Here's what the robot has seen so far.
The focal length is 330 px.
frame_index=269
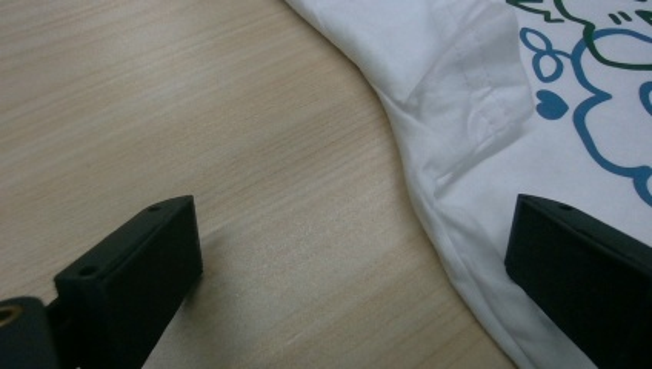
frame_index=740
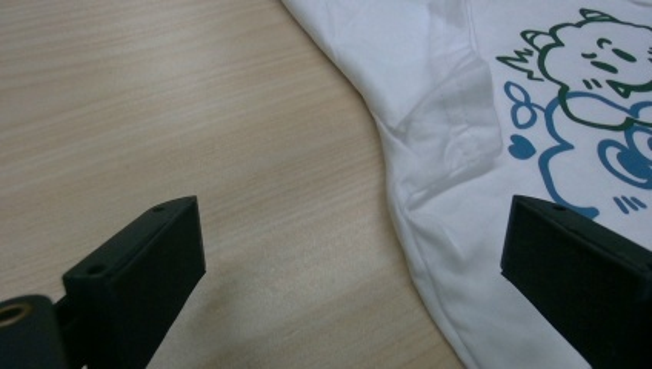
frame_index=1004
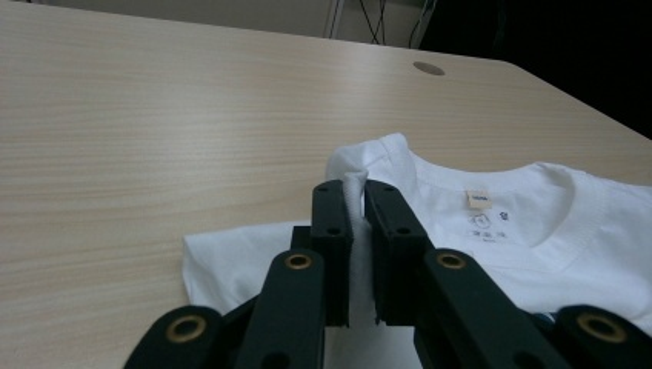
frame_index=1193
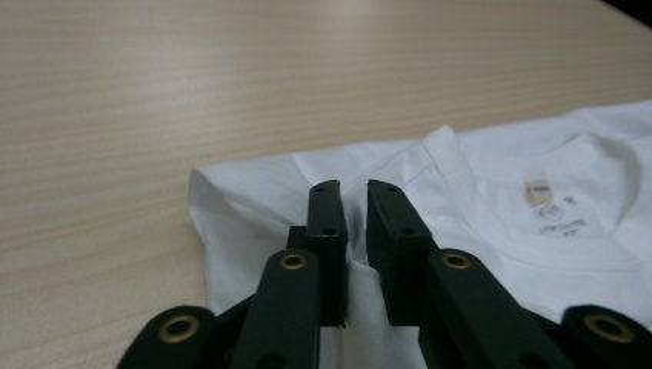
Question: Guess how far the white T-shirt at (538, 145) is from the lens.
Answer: Maybe 21.9 centimeters.

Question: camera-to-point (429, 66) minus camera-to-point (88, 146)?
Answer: It's 10.9 centimeters deeper.

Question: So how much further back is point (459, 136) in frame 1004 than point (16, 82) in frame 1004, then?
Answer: By about 9.1 centimeters.

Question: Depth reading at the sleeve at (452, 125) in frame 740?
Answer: Somewhere near 12.2 centimeters.

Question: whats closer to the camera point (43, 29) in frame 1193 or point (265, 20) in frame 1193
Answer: Pretty sure it's point (43, 29) in frame 1193.

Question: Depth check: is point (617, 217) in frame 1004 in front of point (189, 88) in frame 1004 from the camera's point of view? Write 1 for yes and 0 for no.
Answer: 1

